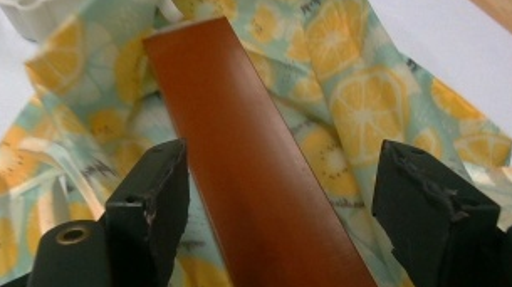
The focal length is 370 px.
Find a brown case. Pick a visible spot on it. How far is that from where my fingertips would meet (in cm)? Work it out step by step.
Where the fingertips would meet: at (275, 172), depth ≈ 11.2 cm
Brown case: at (261, 202), depth ≈ 14.9 cm
Forward = object depth - fingertip depth = 14.9 - 11.2 = 3.7 cm
Right of the fingertips ≈ -0.3 cm
Down from the fingertips ≈ 1.5 cm
Distance = √(forward² + right² + down²) = √(3.7² + (-0.3)² + 1.5²) = 4.0 cm
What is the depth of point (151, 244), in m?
0.072
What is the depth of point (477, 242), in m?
0.069
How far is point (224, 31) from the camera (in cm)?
19.8
